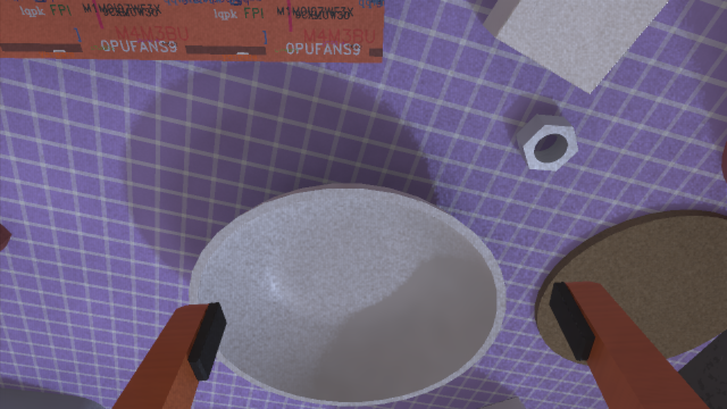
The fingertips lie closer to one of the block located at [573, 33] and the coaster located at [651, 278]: the block.
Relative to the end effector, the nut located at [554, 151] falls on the right.
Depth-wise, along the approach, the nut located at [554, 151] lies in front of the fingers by 68mm.
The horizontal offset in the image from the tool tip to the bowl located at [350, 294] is 10mm left.
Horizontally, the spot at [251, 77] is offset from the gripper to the left.
